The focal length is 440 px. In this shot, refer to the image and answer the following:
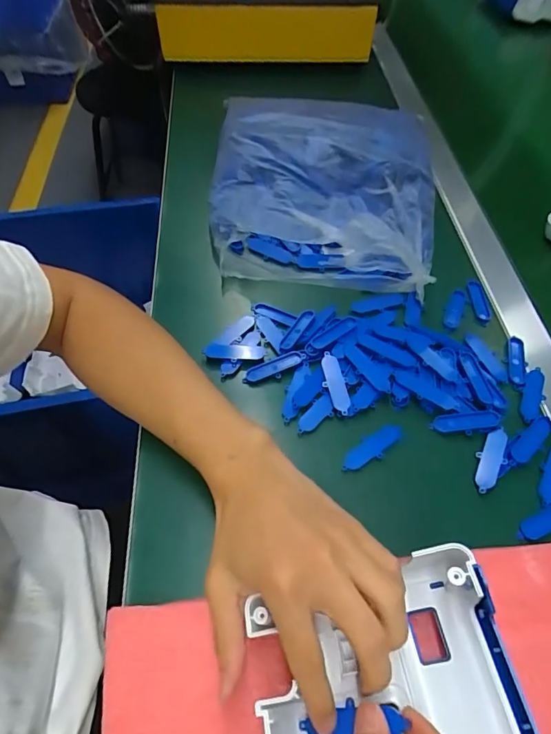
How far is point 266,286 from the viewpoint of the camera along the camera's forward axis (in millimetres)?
466

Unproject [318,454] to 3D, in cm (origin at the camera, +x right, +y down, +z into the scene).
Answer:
(3.5, 7.0, 35.6)

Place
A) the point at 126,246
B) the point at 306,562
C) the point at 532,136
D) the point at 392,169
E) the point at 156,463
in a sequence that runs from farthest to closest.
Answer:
the point at 532,136 > the point at 126,246 > the point at 392,169 > the point at 156,463 > the point at 306,562

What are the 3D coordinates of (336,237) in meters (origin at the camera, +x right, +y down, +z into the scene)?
(0.064, -0.136, 0.464)

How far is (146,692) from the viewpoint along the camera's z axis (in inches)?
10.33

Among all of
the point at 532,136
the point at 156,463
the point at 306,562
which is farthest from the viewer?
the point at 532,136

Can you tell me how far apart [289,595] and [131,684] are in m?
0.121

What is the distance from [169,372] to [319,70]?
68.0 centimetres

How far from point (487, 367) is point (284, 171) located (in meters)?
0.320

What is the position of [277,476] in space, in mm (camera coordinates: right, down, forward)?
(2, 72, 288)

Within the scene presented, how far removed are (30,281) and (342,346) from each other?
258mm

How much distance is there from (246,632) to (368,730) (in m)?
0.077

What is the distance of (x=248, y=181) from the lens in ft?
1.719

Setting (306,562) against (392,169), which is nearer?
(306,562)

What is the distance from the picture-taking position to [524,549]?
12.16 inches

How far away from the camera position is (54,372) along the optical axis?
3.153 feet

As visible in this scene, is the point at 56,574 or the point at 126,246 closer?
the point at 56,574

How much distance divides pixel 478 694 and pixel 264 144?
1.813 feet

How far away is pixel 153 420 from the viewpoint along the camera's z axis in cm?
34.1

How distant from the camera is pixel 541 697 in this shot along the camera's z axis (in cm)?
26.5

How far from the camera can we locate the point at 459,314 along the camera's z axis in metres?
0.444

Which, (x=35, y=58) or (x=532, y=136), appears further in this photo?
(x=35, y=58)

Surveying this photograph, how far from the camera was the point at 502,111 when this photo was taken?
3.387 feet
